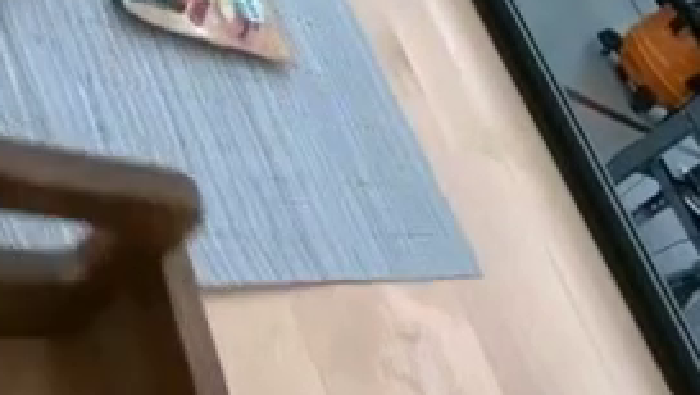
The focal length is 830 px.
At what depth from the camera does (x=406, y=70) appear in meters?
0.417

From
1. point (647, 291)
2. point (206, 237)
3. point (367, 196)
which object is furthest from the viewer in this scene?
point (647, 291)

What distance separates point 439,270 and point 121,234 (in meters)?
0.187

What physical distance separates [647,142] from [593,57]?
0.885 metres

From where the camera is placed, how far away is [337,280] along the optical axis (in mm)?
287

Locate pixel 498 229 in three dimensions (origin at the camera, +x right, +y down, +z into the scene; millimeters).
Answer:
(72, 16, 394)

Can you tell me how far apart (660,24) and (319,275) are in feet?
12.722

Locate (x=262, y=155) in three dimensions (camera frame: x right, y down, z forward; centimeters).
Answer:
(-3.0, -1.4, 29.6)

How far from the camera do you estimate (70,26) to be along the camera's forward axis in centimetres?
26.6

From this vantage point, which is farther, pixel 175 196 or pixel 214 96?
pixel 214 96

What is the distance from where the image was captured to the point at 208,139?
282mm

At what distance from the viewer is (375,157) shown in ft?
1.148

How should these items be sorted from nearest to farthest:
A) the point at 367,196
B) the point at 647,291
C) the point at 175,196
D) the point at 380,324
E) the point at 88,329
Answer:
1. the point at 175,196
2. the point at 88,329
3. the point at 380,324
4. the point at 367,196
5. the point at 647,291

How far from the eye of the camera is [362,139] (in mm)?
351

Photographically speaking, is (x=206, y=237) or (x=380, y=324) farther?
(x=380, y=324)

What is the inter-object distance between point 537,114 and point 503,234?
0.137 meters

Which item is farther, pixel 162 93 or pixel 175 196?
pixel 162 93

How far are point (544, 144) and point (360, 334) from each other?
0.259 meters

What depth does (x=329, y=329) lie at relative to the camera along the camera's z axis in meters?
0.269

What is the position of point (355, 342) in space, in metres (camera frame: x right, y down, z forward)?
(0.002, 0.049, 0.275)

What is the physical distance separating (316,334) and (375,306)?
0.119 ft

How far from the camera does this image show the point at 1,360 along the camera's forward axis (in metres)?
0.186

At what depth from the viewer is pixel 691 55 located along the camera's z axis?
3671 millimetres
